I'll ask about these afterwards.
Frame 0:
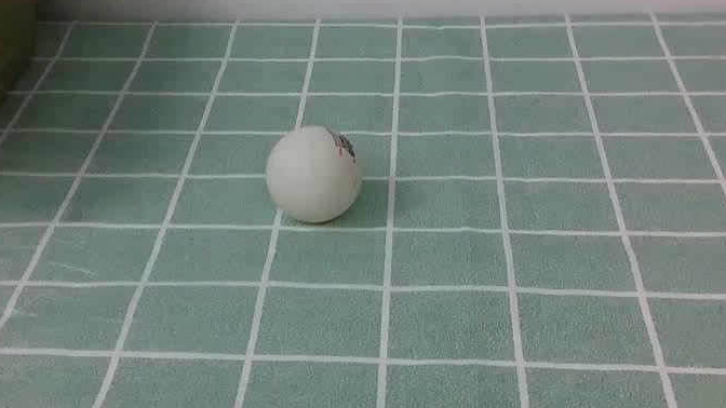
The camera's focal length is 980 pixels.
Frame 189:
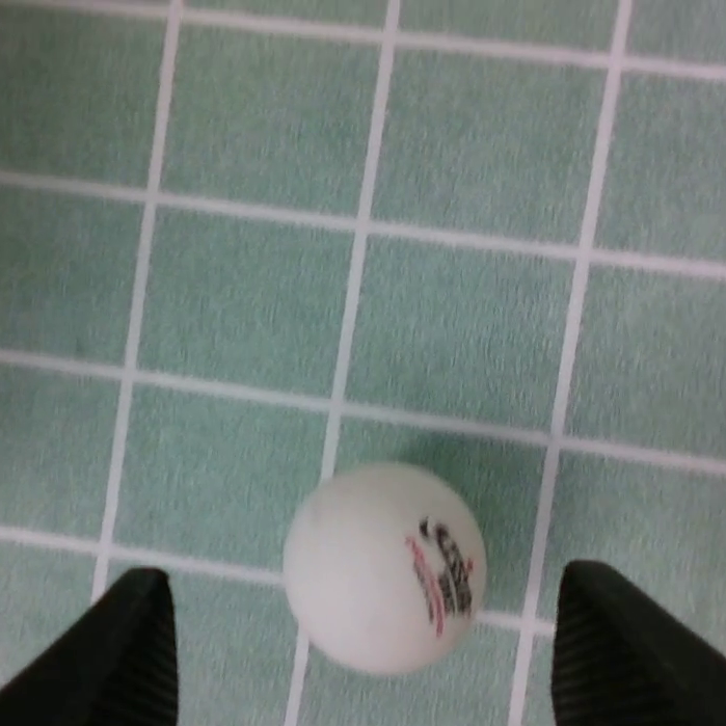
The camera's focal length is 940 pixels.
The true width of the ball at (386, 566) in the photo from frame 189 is 3.9 centimetres.
